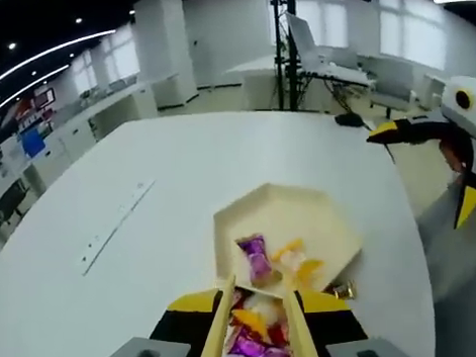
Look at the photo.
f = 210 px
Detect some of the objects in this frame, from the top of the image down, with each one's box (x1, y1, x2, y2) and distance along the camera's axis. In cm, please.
office chair: [368, 58, 414, 119], 198.9 cm
white plastic strip: [78, 180, 155, 276], 34.5 cm
beige octagonal tray: [213, 183, 362, 296], 35.9 cm
purple wrapped candy: [235, 234, 279, 287], 26.2 cm

